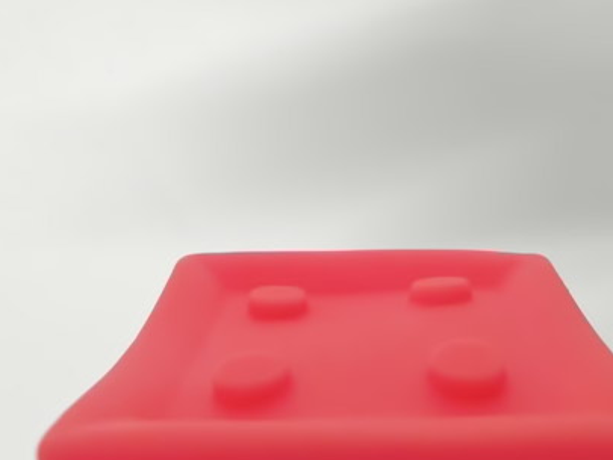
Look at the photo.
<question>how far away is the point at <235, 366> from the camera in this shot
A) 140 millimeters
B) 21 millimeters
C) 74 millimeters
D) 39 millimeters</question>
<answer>C</answer>
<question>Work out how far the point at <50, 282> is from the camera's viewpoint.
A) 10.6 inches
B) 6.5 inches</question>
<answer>A</answer>
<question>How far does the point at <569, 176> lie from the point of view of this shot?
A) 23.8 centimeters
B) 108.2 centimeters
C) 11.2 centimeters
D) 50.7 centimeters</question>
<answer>A</answer>
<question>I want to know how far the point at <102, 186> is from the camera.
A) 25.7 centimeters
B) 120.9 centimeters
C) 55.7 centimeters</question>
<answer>A</answer>
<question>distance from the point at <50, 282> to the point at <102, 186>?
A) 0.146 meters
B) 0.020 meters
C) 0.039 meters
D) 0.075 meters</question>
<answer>C</answer>
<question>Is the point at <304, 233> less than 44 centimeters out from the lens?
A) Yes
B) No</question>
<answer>A</answer>
